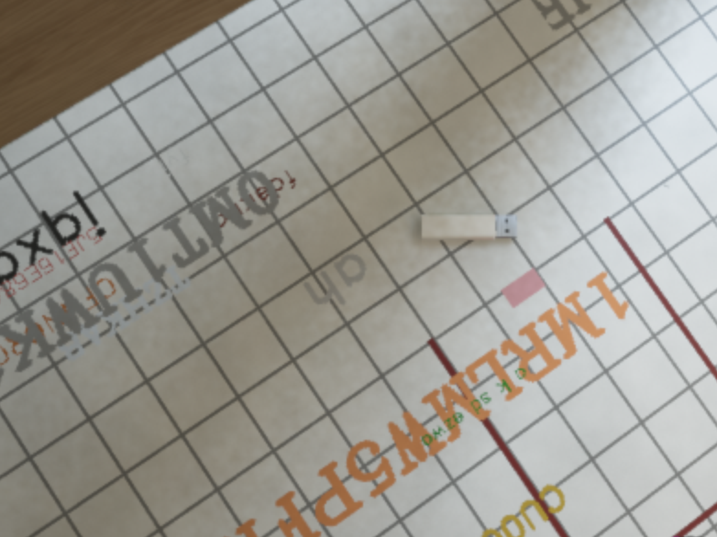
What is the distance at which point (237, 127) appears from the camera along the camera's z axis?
439mm

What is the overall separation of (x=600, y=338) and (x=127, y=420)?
0.820 feet

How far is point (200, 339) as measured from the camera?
427mm

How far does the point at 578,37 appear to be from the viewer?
16.86 inches

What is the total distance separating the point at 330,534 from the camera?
1.343ft

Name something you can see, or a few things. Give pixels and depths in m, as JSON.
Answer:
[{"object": "USB stick", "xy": [468, 226], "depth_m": 0.413}]

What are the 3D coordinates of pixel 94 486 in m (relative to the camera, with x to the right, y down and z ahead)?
(-0.130, 0.110, 0.423)

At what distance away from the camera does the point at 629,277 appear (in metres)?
0.41

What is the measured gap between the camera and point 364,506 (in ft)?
1.34

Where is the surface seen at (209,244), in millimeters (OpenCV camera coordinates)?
(-77, -13, 433)

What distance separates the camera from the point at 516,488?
1.322ft

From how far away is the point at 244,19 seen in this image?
1.463ft
